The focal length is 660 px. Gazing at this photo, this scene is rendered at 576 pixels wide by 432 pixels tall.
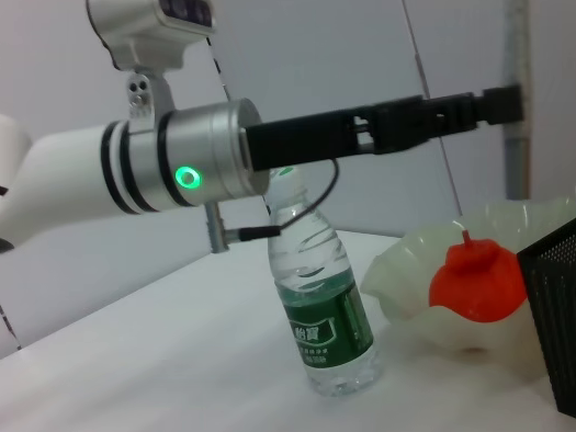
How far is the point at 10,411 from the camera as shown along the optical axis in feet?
2.289

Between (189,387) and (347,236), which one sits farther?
(347,236)

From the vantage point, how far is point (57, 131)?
0.891 m

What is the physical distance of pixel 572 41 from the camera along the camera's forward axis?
0.525 meters

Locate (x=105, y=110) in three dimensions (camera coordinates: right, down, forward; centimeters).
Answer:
(-25.0, -14.5, 91.8)

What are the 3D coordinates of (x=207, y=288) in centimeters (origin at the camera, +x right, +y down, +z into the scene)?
(-10.3, 9.4, 86.3)

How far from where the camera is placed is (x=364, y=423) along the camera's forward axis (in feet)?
1.569

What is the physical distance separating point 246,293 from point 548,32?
444 millimetres

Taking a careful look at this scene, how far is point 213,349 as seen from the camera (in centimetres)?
68.1

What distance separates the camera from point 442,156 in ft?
2.285

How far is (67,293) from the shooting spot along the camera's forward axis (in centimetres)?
91.9

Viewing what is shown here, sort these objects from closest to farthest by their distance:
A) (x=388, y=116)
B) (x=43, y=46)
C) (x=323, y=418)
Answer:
1. (x=388, y=116)
2. (x=323, y=418)
3. (x=43, y=46)

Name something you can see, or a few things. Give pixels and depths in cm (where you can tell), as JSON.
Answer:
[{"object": "orange", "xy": [477, 273], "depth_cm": 51.7}, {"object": "glue", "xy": [514, 60]}, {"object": "bottle", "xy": [322, 306], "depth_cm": 49.1}, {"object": "pale fruit plate", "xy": [409, 280], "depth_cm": 60.5}]

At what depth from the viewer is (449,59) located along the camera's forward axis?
0.633 metres

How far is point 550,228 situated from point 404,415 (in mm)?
235

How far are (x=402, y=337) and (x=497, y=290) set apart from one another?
4.23 inches

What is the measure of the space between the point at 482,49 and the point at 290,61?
30.2cm

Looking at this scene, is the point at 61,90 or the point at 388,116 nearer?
the point at 388,116
